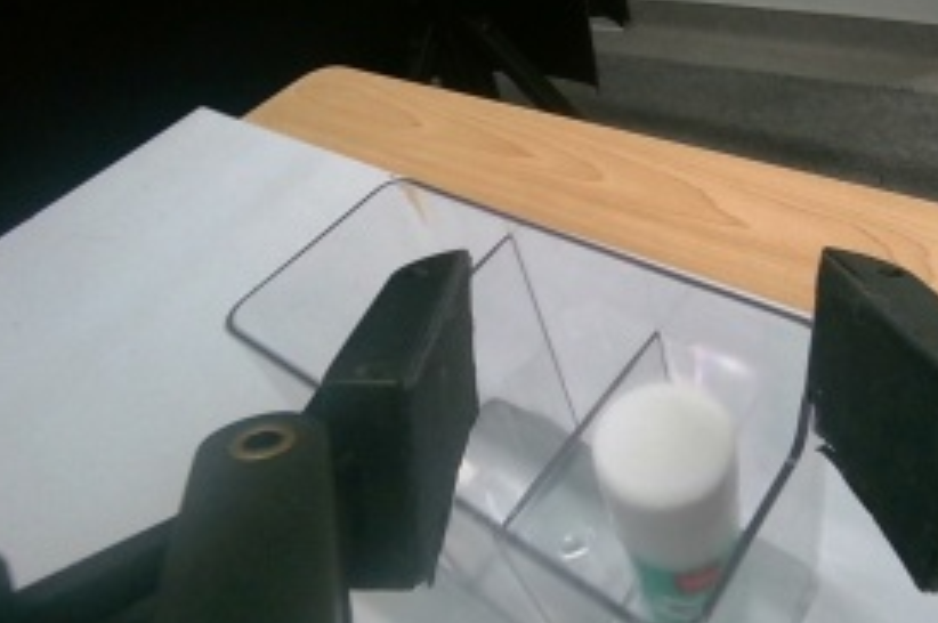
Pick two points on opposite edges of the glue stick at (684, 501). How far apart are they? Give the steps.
Physical span ≈ 2.3 cm
Edge pixels: (606, 506), (736, 499)
Span in pixels = √((736 − 606)² + (506 − 499)²) = 130 px
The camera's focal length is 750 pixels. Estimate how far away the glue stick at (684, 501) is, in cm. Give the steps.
Distance from the camera = focal length × physical span ÷ span in pixels = 750 × 2.3 ÷ 130 = 13.3 cm
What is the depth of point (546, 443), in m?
0.255
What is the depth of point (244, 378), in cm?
30.7
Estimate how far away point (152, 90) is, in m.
0.961
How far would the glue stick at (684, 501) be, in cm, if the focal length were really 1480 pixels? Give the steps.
Distance from the camera = focal length × physical span ÷ span in pixels = 1480 × 2.3 ÷ 130 = 26.2 cm
